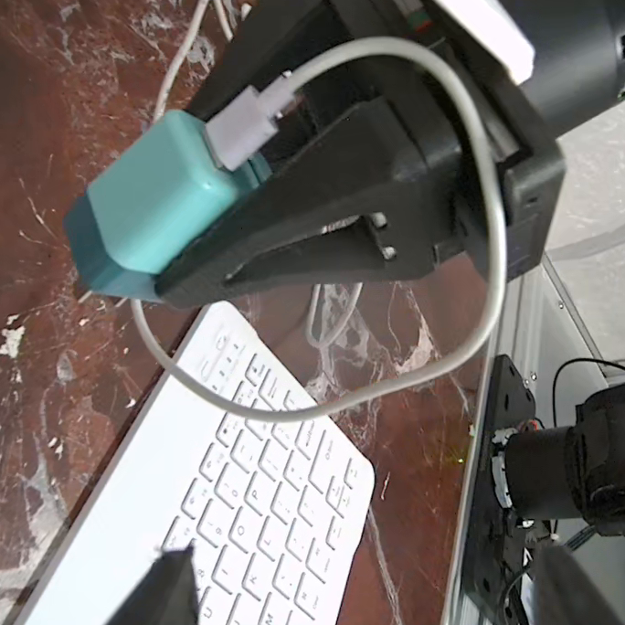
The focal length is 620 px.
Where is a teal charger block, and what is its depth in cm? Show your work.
Position in the image: (159, 196)
Opposite edges: (85, 283), (208, 147)
Size in the image = sqrt((208 - 85)^2 + (283 - 147)^2) = 183 px
Physical size ≈ 4.7 cm
Depth = focal length * physical size / size in the image = 620 * 4.7 / 183 = 15.9 cm
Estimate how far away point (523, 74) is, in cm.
14.5
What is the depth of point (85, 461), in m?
0.239
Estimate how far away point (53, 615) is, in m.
0.211
